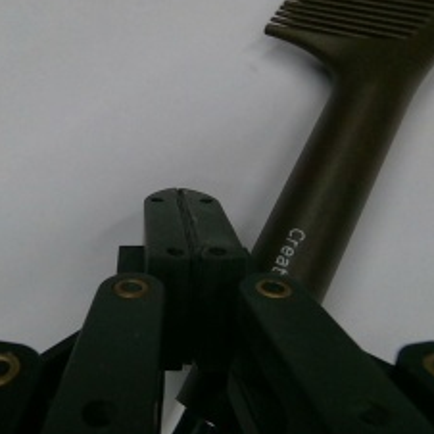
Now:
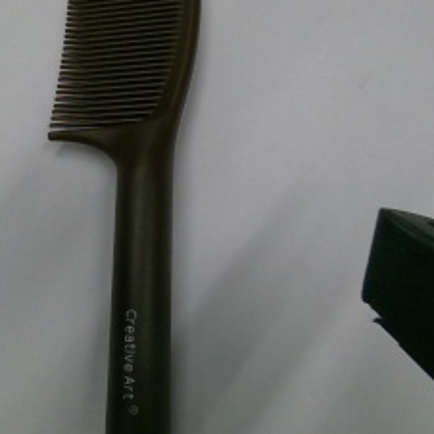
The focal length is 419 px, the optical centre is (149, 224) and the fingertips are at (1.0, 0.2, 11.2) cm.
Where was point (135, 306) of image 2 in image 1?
[304, 228]
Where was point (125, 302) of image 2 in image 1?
[291, 221]
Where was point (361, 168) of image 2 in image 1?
out of view
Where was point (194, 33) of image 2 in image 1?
out of view
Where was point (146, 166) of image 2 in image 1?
[379, 85]
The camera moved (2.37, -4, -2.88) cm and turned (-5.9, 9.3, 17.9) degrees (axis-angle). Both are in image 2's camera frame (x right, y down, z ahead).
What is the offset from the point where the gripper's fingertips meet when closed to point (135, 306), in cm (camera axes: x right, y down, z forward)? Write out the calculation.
In image 1: (304, 228)
Lens distortion: small
With the camera's turn undone = (304, 228) rotated by (5.9, -9.3, -17.9) degrees = (220, 150)
Parallax in y = 150 - 306 = -156 px
Pixels from centre = 150 - 224 = -74 px
Depth = (focal length * move down - pixels from centre * move ahead) / parallax = (419 * (-4) - (-74) * (-2.88)) / (-156) = (-1676 - 213.12) / (-156) = -1889.12 / (-156) = 12.1 cm
Right of the camera = (x - centre x) * depth / focal length = (135 - 149) * 12.1 / 419 = -0.4 cm
Down from the camera = (y - centre y) * depth / focal length = (306 - 224) * 12.1 / 419 = 2.4 cm
From the fingertips = (right, down, depth) - fingertips = (-0.4, 2.4, 12.1) - (1.0, 0.2, 11.2) = (-1.4, 2.2, 0.9) cm
Is that point where the fingertips would close? no
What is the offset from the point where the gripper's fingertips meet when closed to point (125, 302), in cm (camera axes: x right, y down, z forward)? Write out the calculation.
In image 1: (291, 221)
Lens distortion: small
With the camera's turn undone = (291, 221) rotated by (5.9, -9.3, -17.9) degrees = (207, 147)
Parallax in y = 147 - 302 = -155 px
Pixels from centre = 147 - 224 = -77 px
Depth = (focal length * move down - pixels from centre * move ahead) / parallax = (419 * (-4) - (-77) * (-2.88)) / (-155) = (-1676 - 221.76) / (-155) = -1897.76 / (-155) = 12.2 cm
Right of the camera = (x - centre x) * depth / focal length = (125 - 149) * 12.2 / 419 = -0.7 cm
Down from the camera = (y - centre y) * depth / focal length = (302 - 224) * 12.2 / 419 = 2.3 cm
From the fingertips = (right, down, depth) - fingertips = (-0.7, 2.3, 12.2) - (1.0, 0.2, 11.2) = (-1.7, 2.1, 1.0) cm
Is that point where the fingertips would close? no
